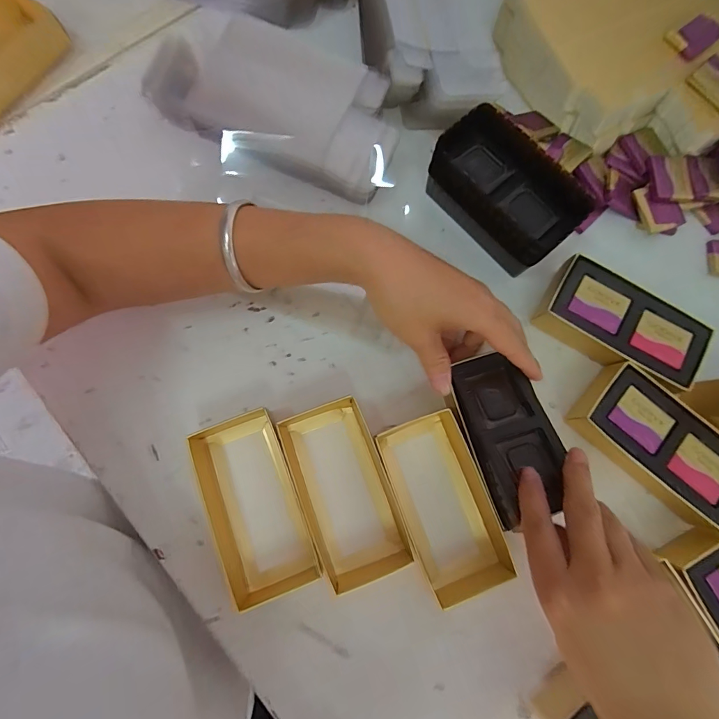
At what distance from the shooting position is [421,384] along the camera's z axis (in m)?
0.310

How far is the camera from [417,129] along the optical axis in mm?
357

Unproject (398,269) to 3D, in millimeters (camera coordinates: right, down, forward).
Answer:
(22, -50, 224)

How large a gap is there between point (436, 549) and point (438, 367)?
0.440 feet

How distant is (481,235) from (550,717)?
32.5cm

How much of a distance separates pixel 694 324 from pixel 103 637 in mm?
422

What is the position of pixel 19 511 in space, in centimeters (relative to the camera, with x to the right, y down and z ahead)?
(-17.7, 7.9, 20.9)

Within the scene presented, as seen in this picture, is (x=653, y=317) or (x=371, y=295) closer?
(x=371, y=295)

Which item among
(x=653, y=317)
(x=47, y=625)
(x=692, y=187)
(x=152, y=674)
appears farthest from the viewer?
(x=692, y=187)

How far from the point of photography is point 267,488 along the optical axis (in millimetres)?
296

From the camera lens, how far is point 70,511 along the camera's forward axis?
24.0 cm

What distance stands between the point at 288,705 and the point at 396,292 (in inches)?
10.82

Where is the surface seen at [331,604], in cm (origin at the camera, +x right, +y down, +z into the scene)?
(-1.9, 16.9, 27.7)

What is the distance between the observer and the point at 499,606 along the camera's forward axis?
0.274 m

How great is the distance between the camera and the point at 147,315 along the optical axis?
315mm

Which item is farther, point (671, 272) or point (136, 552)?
point (671, 272)

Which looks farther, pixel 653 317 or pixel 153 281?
pixel 653 317

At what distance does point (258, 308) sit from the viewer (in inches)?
12.49

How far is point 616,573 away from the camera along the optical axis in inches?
7.58

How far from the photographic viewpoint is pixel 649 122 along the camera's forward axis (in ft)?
1.140

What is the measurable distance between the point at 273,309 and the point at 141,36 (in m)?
0.290

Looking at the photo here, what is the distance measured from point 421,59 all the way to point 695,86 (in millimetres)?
220

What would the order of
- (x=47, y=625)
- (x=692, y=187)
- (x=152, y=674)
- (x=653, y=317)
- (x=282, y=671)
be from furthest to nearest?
(x=692, y=187) > (x=653, y=317) > (x=282, y=671) > (x=152, y=674) > (x=47, y=625)
